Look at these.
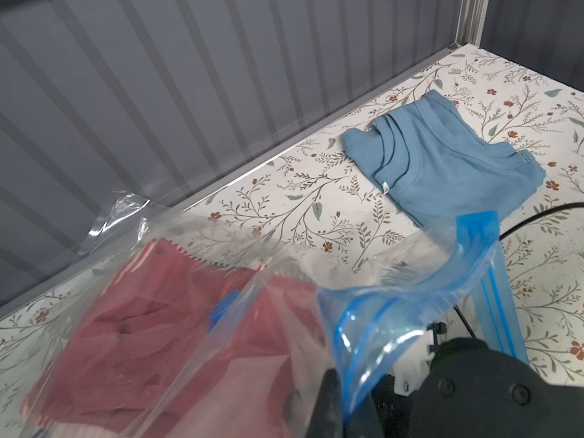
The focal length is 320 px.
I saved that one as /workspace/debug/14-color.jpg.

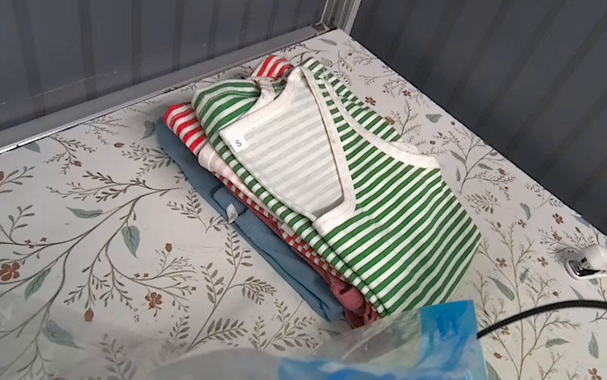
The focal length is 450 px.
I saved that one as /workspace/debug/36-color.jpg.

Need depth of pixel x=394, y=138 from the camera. 0.485 meters
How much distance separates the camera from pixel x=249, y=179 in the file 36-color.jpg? 0.387 meters
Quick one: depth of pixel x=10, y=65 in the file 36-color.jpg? 0.428 meters
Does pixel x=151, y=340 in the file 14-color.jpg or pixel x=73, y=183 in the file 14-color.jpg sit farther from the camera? Pixel x=73, y=183 in the file 14-color.jpg
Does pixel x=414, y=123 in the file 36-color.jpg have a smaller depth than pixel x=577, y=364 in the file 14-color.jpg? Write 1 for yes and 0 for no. 0
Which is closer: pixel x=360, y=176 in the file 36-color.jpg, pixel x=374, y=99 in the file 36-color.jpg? Pixel x=360, y=176 in the file 36-color.jpg
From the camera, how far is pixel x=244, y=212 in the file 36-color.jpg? 0.415 meters
